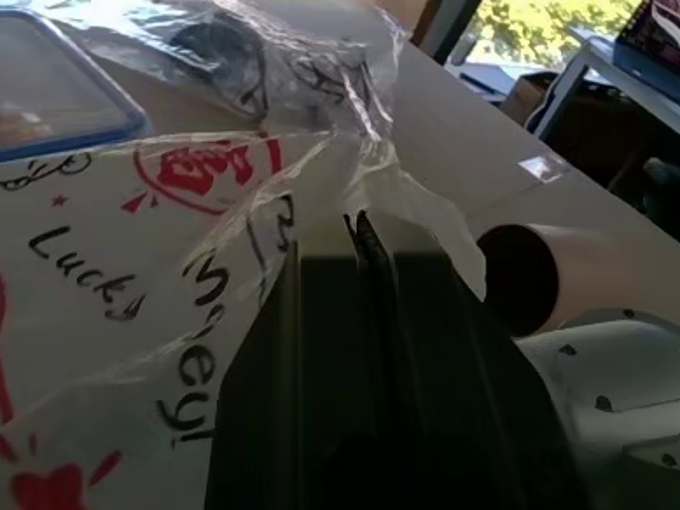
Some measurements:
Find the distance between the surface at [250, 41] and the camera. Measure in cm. 57.9 centimetres
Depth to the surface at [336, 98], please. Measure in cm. 59.0 centimetres
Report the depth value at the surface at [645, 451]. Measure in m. 0.204 metres
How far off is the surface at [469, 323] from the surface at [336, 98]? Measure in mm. 537 millimetres
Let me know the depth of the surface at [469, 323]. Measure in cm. 7.2 centimetres
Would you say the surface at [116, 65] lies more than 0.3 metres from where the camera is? yes
